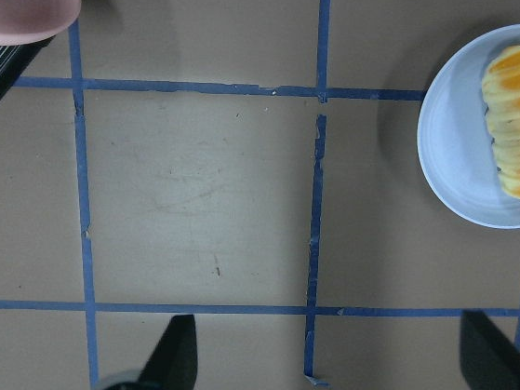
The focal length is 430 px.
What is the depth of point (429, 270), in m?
0.475
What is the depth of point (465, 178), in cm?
45.0
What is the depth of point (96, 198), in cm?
44.6
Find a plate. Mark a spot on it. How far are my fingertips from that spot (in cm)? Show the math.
Where the fingertips would meet: at (324, 323), depth ≈ 16.0 cm
Plate: at (457, 159), depth ≈ 44.5 cm
Ahead = object depth − fingertip depth = 44.5 − 16.0 = 28.5 cm
Right of the fingertips ≈ 15.9 cm
Down from the fingertips ≈ -6.6 cm
Total distance = √(ahead² + right² + down²) = √(28.5² + 15.9² + (-6.6)²) = 33.3 cm
